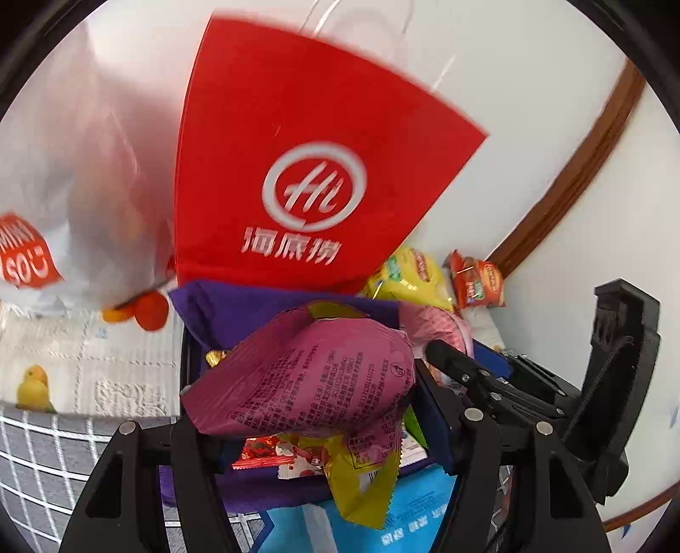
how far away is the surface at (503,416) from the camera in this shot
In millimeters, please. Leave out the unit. 100
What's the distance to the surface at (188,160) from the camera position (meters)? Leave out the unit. 0.146
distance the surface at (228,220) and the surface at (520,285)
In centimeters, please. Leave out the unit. 68.5
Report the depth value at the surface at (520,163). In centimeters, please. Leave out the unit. 36.7
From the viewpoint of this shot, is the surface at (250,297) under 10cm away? No.
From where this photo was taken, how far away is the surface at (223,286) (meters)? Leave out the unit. 0.249
